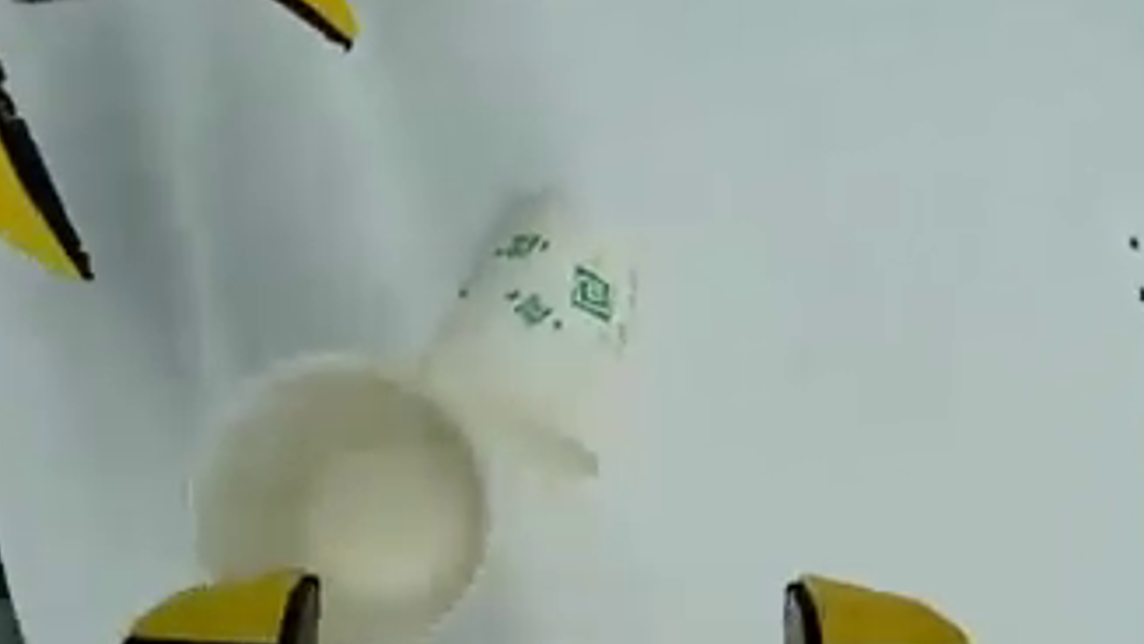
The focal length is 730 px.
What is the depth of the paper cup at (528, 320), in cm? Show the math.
Physical span ≈ 5.8 cm
Edges: (469, 285), (619, 375)
Span in the image = √((619 − 469)² + (375 − 285)²) = 175 px
Distance = focal length × physical span ÷ span in the image = 730 × 5.8 ÷ 175 = 24.2 cm
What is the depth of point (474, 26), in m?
0.351
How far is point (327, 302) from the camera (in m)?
0.287
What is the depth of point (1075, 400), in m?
0.300
